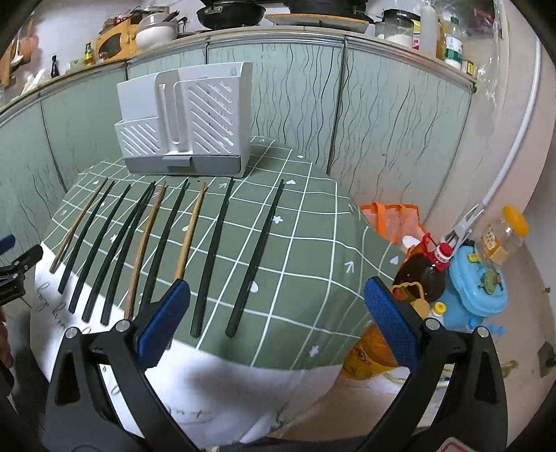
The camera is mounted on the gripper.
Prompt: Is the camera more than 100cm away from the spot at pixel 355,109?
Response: no

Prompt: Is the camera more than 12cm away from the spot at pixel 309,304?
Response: yes

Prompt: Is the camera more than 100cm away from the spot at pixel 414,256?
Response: no

